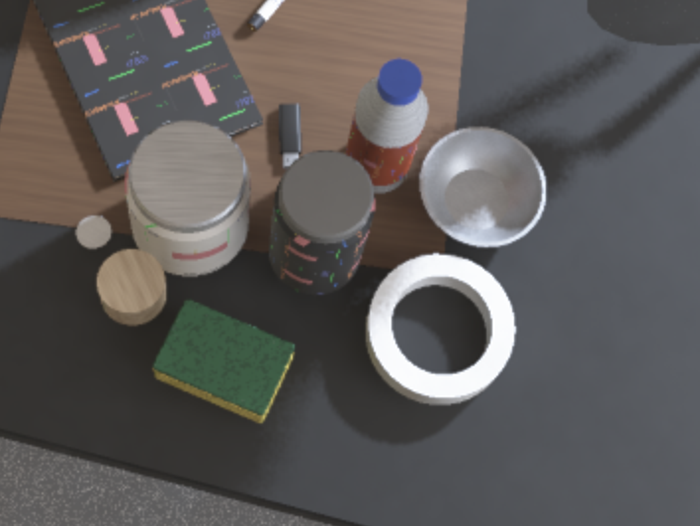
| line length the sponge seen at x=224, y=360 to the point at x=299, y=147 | 18.5 cm |
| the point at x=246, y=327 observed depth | 96.1 cm |
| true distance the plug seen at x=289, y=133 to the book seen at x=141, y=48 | 13.6 cm |
